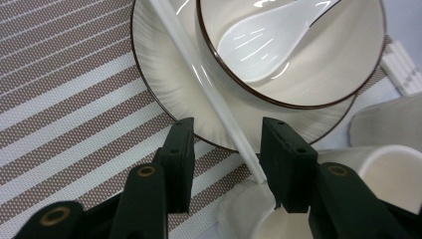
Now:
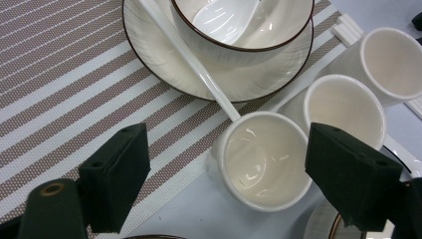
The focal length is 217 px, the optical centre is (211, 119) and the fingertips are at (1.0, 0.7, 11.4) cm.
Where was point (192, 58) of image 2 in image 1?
[211, 88]
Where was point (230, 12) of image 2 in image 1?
[269, 36]
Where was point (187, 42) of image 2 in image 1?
[207, 67]
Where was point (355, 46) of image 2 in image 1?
[416, 100]
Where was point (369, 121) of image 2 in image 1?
out of view
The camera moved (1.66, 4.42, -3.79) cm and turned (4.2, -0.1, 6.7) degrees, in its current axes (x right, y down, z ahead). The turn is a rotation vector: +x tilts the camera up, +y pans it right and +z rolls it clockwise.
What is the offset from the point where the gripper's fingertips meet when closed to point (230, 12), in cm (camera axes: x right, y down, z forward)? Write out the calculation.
In image 1: (269, 36)
Lens distortion: small
Corrected for the turn = (269, 36) rotated by (-4.2, 0.1, -6.7) degrees = (259, 48)
Parallax in y = 48 − 12 = 36 px
Pixels from centre = 48 − 119 = -71 px
Depth = (focal length × move down − pixels from centre × move ahead) ÷ parallax = (217 × 4.42 − (-71) × (-3.79)) ÷ 36 = (959.14 − 269.09) ÷ 36 = 690.05 ÷ 36 = 19.2 cm
Right of the camera = (x − centre x) × depth ÷ focal length = (230 − 211) × 19.2 ÷ 217 = 1.7 cm
Down from the camera = (y − centre y) × depth ÷ focal length = (12 − 119) × 19.2 ÷ 217 = -9.5 cm
From the fingertips = (right, down, depth) − fingertips = (1.7, -9.5, 19.2) − (1.0, 0.7, 11.4) = (0.7, -10.2, 7.8) cm
Between the fingers? no
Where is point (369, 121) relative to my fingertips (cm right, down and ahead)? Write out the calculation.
In image 1: out of view, so can't triangulate
Depth ≈ 16.0 cm
Right of the camera ≈ 11.8 cm
Down from the camera ≈ 0.2 cm
From the fingertips = (right, down, depth) − fingertips = (11.8, 0.2, 16.0) − (1.0, 0.7, 11.4) = (10.8, -0.5, 4.6) cm
Between the fingers? no
